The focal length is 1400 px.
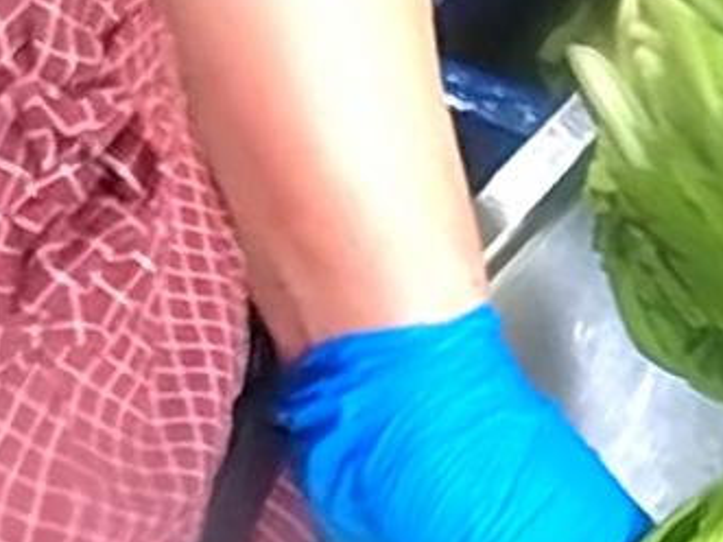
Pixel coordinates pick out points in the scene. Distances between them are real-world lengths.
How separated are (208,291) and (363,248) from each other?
0.040m

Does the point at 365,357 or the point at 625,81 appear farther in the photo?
the point at 625,81

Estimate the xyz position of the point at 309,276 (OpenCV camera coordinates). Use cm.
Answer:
(-1.3, 0.1, 35.3)

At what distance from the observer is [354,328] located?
0.349m

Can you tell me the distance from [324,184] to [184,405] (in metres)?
0.067

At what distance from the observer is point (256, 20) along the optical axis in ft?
1.098

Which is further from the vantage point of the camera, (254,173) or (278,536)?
(278,536)

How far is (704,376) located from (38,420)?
330mm

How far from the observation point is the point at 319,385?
0.349 metres

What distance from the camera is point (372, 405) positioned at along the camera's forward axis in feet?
1.121

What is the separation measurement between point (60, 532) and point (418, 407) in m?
0.103

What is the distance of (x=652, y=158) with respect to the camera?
514mm

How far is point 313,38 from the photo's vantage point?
33.9 cm

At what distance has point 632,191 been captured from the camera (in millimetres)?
518

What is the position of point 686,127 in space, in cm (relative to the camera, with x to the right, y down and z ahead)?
(12.0, -5.3, 50.6)

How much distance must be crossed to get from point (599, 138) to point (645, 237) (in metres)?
0.043

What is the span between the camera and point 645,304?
20.95 inches

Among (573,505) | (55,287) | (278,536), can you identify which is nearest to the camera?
(55,287)

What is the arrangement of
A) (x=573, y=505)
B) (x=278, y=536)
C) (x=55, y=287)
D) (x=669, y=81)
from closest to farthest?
(x=55, y=287) < (x=573, y=505) < (x=278, y=536) < (x=669, y=81)

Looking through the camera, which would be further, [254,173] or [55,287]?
[254,173]

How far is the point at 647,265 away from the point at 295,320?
0.675ft

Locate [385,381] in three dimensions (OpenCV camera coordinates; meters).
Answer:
(0.006, 0.027, 0.343)

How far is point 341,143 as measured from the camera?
0.342 m
